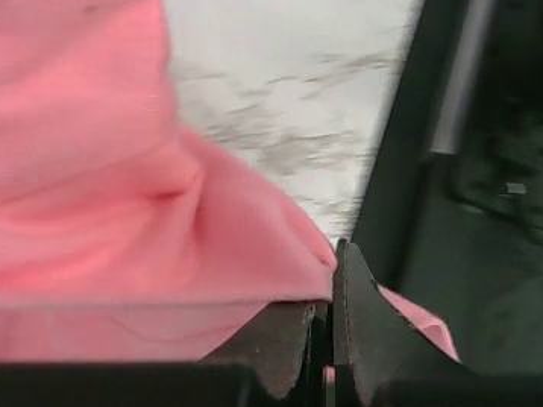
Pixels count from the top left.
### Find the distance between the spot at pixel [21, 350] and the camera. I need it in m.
About 0.270 m.

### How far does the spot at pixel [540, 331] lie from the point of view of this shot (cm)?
The spot at pixel [540, 331] sits about 32.0 cm away.

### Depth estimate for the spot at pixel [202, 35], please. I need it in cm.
34.7 cm.

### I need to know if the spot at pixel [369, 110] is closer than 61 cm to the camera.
Yes

